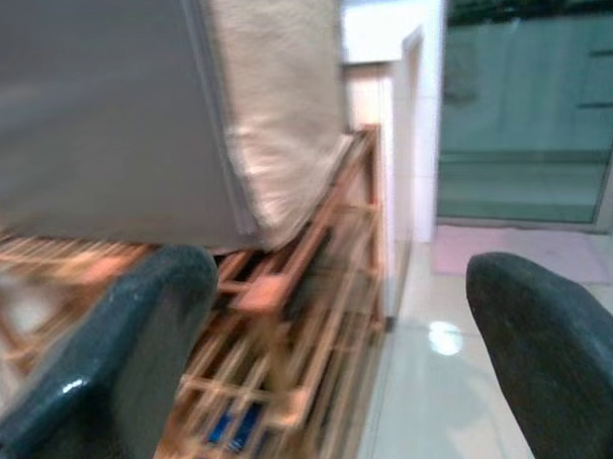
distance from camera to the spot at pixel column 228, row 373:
570mm
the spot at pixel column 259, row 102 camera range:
384mm
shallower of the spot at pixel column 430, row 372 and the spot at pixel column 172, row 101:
The spot at pixel column 172, row 101
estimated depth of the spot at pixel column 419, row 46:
1128mm
